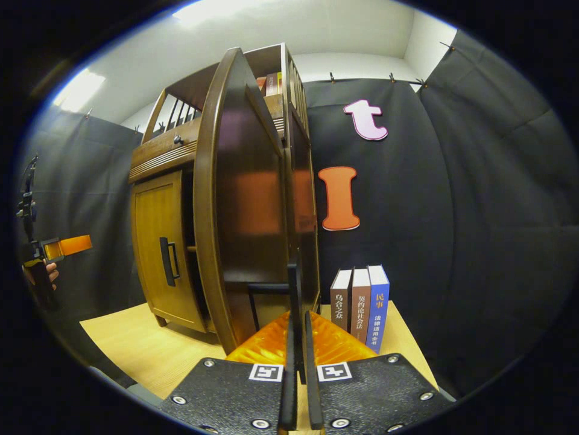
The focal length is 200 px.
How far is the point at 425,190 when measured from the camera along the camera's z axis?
71.7 cm

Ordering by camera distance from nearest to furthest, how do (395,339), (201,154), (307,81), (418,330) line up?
(201,154) < (395,339) < (418,330) < (307,81)

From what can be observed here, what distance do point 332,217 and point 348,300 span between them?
50.2cm

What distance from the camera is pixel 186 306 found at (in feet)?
1.48

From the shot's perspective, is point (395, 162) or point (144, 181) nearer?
point (144, 181)

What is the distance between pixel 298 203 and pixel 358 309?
0.30m

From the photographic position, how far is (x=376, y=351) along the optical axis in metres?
0.33

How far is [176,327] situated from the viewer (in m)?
0.56

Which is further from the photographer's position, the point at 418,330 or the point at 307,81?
the point at 307,81

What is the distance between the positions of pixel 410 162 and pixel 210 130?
91.4cm

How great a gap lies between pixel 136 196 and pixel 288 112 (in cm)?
54.5

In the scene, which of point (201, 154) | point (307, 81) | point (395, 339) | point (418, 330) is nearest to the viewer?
point (201, 154)

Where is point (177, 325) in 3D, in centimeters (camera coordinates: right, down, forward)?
(-46.8, 49.7, 57.4)

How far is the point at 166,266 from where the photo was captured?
419 mm

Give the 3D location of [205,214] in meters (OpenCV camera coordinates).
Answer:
(-0.047, -0.002, 0.100)

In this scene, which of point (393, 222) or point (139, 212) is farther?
point (393, 222)

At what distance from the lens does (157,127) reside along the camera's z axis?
118.7 centimetres

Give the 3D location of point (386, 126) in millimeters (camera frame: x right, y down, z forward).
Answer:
(479, -516, 770)

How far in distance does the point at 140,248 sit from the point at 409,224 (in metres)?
1.07

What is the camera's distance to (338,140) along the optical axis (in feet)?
2.71

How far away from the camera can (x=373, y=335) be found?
1.120 feet

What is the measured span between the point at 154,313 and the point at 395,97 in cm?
161.5

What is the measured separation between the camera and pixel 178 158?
0.42 m
